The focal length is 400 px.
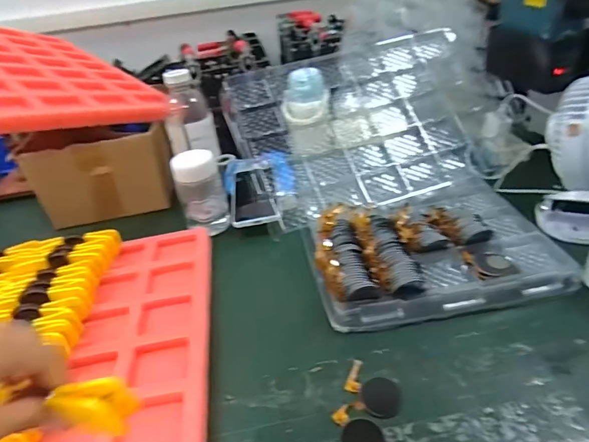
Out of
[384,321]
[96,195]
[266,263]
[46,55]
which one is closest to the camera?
[384,321]

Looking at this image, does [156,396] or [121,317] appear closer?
[156,396]

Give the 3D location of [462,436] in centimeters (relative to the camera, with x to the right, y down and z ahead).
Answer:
(14.9, 19.2, 35.8)

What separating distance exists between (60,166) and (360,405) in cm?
61.2

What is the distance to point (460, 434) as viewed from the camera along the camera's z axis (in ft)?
1.18

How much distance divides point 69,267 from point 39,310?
0.08 m

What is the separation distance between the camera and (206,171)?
62.3cm

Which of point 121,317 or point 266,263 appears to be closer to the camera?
point 121,317

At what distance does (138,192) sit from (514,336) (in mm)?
627

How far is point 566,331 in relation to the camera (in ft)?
1.45

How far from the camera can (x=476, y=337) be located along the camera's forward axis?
44.5cm

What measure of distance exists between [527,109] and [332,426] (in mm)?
737

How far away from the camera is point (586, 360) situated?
403mm

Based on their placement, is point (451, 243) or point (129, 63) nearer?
point (451, 243)

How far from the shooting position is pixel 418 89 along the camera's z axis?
720 mm

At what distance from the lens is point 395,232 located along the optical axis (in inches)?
20.88

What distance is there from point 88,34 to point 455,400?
1144 mm

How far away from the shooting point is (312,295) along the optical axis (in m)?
0.55

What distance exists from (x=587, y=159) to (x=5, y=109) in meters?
0.76

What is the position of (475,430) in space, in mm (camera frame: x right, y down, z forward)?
(163, 189, 361)

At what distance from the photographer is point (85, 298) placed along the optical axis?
0.49m

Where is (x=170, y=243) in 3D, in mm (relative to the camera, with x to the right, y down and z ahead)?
(-193, 35, 622)

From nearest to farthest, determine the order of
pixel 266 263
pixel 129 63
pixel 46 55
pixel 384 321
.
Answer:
pixel 384 321 < pixel 266 263 < pixel 46 55 < pixel 129 63
